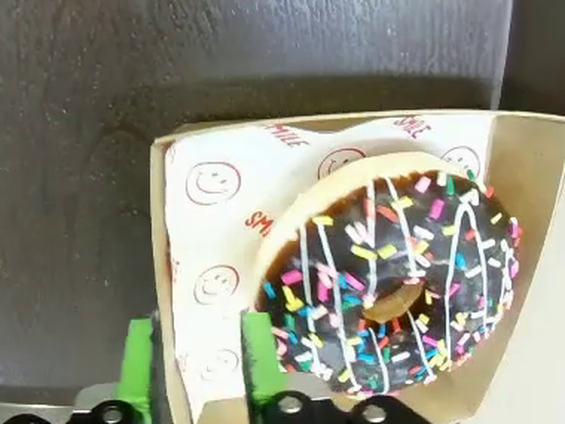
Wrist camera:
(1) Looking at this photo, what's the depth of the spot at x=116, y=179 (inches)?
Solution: That's 7.1 inches.
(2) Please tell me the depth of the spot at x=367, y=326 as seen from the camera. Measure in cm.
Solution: Approximately 18.0 centimeters.
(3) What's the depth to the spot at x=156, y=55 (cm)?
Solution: It's 16.1 centimeters away.
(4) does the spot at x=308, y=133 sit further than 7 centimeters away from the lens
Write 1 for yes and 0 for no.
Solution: 1
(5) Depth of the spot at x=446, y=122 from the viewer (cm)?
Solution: That's 17.5 centimeters.
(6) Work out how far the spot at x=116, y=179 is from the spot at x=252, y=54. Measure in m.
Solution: About 0.063 meters, straight-line.
